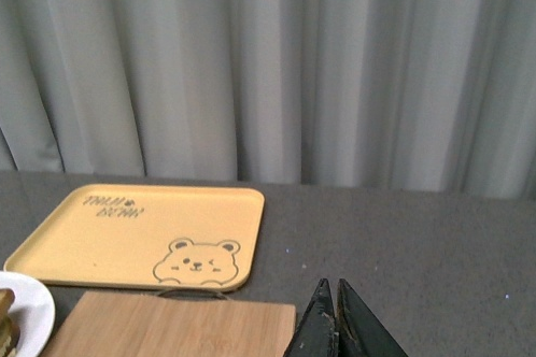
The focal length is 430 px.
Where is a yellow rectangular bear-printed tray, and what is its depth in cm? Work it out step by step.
Pixel: (114, 236)
Edges: (32, 232), (256, 240)
Span in pixels = √((256 − 32)² + (240 − 232)²) = 224 px
Physical span ≈ 31.3 cm
Distance from the camera = focal length × physical span / span in pixels = 430 × 31.3 / 224 = 60.1 cm
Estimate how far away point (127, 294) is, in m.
0.483
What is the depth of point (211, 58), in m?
0.640
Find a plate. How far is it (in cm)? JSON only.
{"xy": [32, 311], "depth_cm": 45.0}
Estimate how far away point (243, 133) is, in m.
0.727
